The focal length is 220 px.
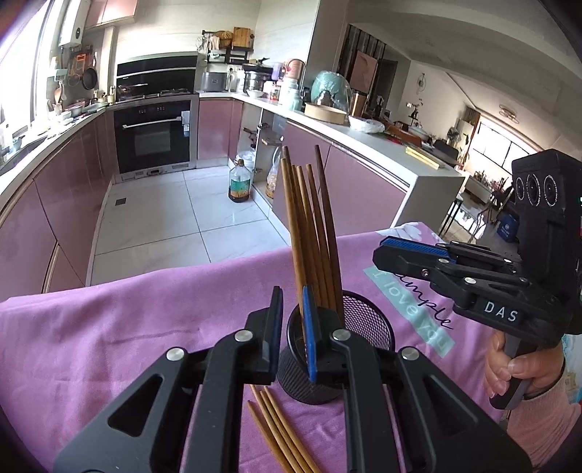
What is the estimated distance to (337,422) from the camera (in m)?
0.168

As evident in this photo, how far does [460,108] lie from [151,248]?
284.24 inches

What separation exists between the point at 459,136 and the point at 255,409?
6548 millimetres

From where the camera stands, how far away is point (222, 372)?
2.26 inches

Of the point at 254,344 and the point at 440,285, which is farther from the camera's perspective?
the point at 440,285

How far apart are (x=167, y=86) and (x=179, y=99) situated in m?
0.403

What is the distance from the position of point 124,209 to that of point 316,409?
1896 millimetres

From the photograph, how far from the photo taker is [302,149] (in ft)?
3.552

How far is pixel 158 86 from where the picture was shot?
62.31 inches

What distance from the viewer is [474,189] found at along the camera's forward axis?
11.104 ft

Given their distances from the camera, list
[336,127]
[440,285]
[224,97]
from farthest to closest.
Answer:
[224,97] → [336,127] → [440,285]

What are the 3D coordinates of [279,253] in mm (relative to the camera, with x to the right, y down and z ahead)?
(-20, 28, 330)

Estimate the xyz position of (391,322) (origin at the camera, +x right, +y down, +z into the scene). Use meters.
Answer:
(0.141, 0.125, 0.279)

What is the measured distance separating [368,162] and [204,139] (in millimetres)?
1786

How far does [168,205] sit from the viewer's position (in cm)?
158.1

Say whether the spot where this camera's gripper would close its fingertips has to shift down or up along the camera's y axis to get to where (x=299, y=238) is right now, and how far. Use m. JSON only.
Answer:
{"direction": "up", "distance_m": 0.032}

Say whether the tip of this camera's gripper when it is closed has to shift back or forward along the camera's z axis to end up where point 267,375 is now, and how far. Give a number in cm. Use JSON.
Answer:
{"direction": "back", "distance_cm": 6.8}

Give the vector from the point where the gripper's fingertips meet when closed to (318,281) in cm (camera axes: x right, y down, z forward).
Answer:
(1.8, -0.2, 2.2)

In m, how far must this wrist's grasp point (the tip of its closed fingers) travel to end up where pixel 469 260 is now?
0.143

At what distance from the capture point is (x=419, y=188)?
0.633 meters

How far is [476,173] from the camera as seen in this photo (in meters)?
3.711

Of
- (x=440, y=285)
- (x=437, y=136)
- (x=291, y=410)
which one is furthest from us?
(x=437, y=136)

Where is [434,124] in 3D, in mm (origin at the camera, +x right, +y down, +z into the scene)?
(3450, -2660, 4137)

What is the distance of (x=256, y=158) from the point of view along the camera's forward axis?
5.428 ft

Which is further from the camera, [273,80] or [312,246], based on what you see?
[273,80]

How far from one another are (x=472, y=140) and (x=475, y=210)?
7.523 ft

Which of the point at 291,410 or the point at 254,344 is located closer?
the point at 254,344
